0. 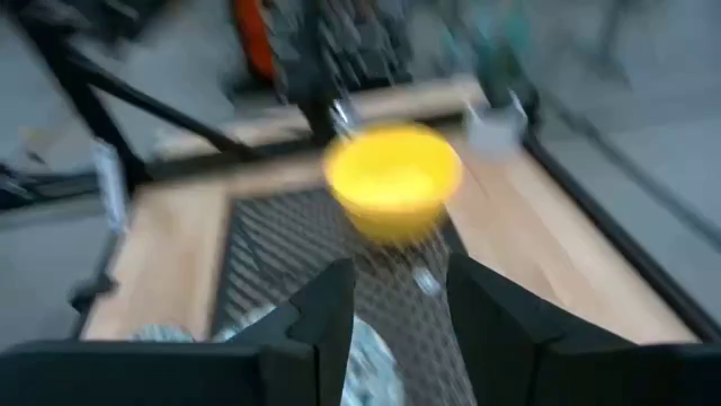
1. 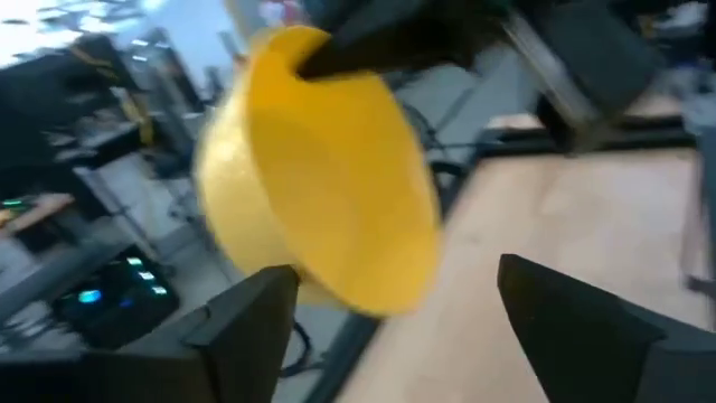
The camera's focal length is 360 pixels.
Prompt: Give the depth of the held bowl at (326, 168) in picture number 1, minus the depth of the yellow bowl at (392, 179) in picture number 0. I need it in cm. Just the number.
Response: -14.1

